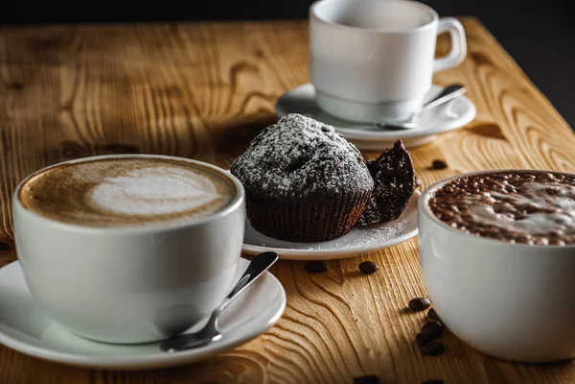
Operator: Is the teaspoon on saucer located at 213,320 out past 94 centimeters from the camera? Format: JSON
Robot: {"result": false}
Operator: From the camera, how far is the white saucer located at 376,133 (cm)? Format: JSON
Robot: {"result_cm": 87.5}
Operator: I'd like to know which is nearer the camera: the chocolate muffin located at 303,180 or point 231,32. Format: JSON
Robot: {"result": "chocolate muffin located at 303,180"}
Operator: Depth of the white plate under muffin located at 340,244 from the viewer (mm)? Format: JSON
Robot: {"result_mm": 722}
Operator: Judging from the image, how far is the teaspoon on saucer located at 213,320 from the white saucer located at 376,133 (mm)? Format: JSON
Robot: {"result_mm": 305}
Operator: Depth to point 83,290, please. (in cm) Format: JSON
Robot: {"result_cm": 57.4}
